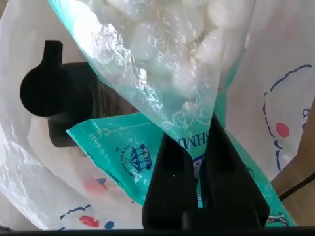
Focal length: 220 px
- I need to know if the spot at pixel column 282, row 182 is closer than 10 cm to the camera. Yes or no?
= no
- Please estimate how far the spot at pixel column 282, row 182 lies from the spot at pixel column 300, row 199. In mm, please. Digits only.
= 31
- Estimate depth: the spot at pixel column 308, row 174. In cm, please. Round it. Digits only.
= 27
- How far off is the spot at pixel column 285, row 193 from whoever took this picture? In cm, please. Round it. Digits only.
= 26
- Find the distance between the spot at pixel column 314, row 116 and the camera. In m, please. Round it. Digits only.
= 0.28
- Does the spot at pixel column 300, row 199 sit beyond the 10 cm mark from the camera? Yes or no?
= yes
